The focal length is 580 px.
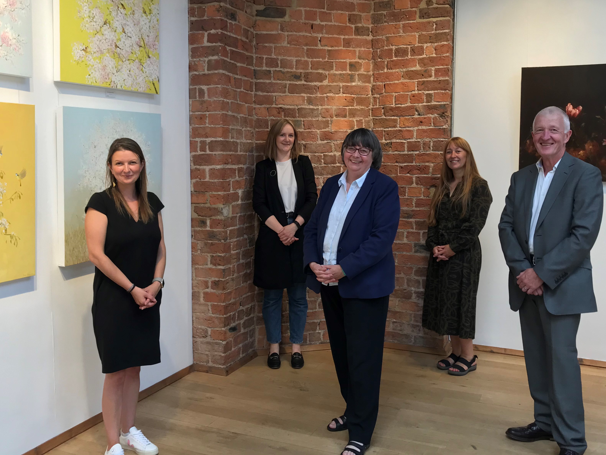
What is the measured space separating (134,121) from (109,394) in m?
1.64

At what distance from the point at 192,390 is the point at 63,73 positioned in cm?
223

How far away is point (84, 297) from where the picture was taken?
3.30 metres

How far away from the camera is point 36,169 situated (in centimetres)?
297

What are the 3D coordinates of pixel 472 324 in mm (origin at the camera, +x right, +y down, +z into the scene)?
(1244, 712, 4269)

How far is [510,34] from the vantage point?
4.56m

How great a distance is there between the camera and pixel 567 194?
9.65 ft

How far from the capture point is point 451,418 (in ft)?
11.8

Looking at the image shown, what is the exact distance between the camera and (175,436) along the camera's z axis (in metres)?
3.33

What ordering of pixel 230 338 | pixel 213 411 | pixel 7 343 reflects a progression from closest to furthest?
pixel 7 343
pixel 213 411
pixel 230 338

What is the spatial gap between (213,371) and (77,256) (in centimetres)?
157

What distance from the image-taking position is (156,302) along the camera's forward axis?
300 cm

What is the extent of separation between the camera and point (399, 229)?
483cm

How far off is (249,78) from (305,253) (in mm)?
1883

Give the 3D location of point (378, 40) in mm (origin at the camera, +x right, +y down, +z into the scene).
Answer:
(631, -1563, 4802)

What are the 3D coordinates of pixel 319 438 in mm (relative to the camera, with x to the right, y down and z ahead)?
(92, 1203, 3340)

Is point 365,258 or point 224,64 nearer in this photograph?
point 365,258

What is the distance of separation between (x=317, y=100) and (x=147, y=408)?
8.61 feet

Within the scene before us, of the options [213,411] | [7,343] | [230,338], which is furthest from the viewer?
[230,338]

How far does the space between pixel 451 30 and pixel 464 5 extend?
0.90ft

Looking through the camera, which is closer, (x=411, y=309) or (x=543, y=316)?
(x=543, y=316)

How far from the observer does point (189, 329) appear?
4328 mm

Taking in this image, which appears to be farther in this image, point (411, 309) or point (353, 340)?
point (411, 309)
